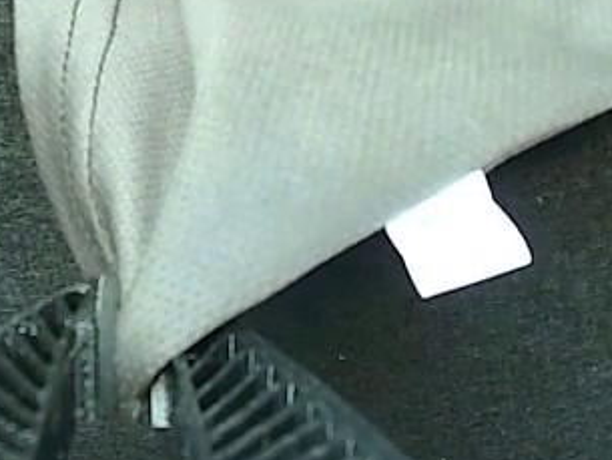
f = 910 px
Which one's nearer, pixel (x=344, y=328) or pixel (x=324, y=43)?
Pixel (x=324, y=43).
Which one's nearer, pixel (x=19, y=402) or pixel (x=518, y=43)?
Pixel (x=19, y=402).
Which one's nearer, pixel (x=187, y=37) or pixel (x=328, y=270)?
Pixel (x=187, y=37).
